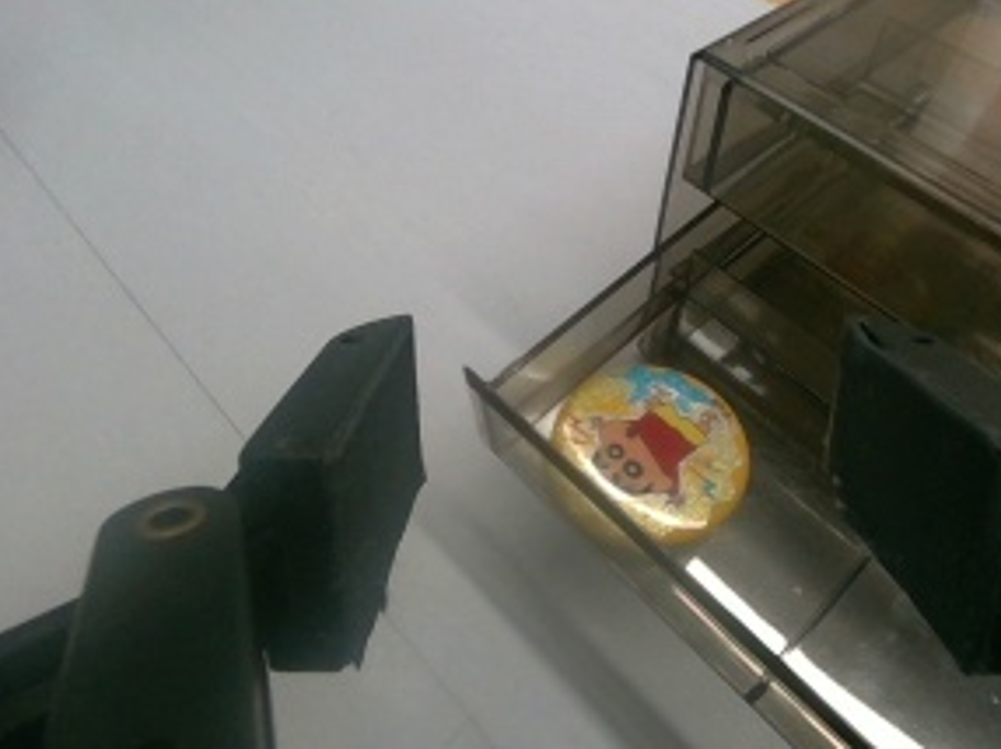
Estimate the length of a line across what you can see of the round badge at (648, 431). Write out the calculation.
Real span ≈ 4.2 cm
Opposite edges: (595, 378), (729, 512)
Span in pixels = √((729 − 595)² + (512 − 378)²) = 190 px
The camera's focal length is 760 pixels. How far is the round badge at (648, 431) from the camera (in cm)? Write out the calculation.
Distance from the camera = focal length × real span / span in pixels = 760 × 4.2 / 190 = 16.8 cm
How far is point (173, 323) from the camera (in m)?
0.236
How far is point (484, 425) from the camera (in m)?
0.162
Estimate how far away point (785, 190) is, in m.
0.160
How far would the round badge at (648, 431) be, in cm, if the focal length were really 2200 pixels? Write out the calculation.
Distance from the camera = focal length × real span / span in pixels = 2200 × 4.2 / 190 = 48.6 cm
